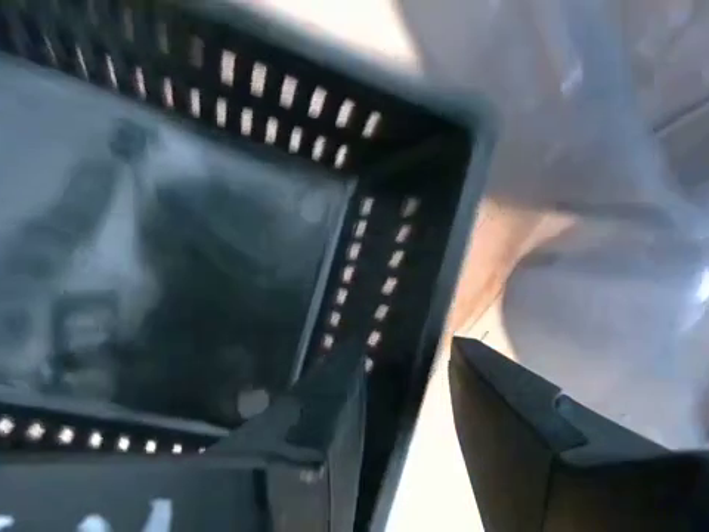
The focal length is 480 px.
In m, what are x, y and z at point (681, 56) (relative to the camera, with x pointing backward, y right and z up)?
(-0.195, 0.137, 0.088)

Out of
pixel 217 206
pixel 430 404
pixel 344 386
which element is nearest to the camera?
pixel 344 386

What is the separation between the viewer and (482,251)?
17.5 centimetres

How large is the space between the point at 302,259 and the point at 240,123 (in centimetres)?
4.6

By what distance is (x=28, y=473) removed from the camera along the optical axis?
36mm

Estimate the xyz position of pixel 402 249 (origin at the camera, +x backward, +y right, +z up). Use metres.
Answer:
(-0.127, 0.013, 0.004)

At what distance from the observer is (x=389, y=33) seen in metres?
0.16

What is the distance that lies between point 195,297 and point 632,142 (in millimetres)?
178

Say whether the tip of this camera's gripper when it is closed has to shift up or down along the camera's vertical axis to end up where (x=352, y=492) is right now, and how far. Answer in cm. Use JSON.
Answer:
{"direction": "down", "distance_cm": 2.0}

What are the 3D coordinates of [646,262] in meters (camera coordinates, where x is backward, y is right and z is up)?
(-0.198, 0.124, 0.002)

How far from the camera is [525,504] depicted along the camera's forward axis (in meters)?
0.07

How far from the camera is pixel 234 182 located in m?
0.15

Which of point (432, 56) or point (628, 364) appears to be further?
point (628, 364)

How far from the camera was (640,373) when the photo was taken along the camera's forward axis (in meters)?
0.20

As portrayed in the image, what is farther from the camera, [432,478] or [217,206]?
[432,478]

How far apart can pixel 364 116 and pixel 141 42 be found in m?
0.05

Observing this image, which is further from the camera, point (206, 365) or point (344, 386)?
point (206, 365)

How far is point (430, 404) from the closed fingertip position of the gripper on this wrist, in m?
0.07

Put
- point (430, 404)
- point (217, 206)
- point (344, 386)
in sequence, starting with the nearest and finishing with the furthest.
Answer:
1. point (344, 386)
2. point (217, 206)
3. point (430, 404)

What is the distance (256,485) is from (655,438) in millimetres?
232

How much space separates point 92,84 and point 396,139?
8.7cm

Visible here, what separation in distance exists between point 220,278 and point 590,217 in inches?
5.63

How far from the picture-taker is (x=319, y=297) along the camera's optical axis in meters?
0.16

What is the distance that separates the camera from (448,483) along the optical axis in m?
0.18

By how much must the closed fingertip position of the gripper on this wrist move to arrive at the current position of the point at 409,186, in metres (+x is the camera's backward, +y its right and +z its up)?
(-0.022, 0.002, 0.040)

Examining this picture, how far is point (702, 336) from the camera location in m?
0.21

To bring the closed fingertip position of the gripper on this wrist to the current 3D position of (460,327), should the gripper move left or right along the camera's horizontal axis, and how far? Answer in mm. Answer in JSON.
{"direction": "right", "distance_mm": 25}
